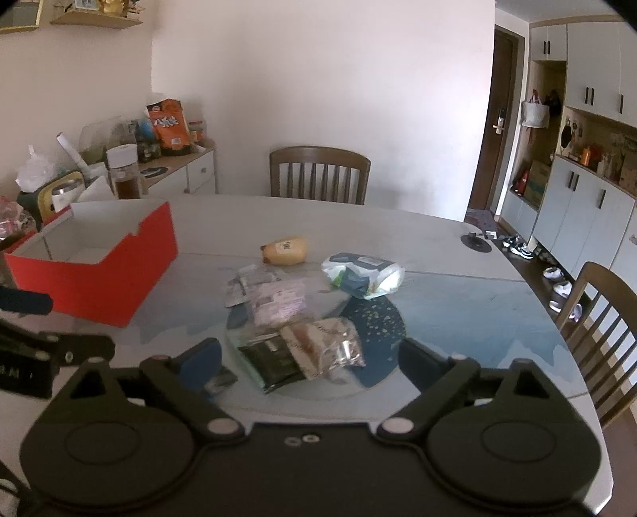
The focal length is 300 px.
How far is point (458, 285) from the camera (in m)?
0.484
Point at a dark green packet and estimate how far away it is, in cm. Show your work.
Pixel: (270, 358)
Edges: (256, 371), (290, 352)
Size in the image = sqrt((290 - 256)**2 + (371 - 352)**2) = 39 px
True size ~ 4.2 cm
Depth = focal length * true size / size in the image = 300 * 4.2 / 39 = 32.3 cm
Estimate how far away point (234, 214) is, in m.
0.671
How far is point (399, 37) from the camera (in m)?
0.945
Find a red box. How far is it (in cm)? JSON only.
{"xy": [96, 284], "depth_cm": 30.9}
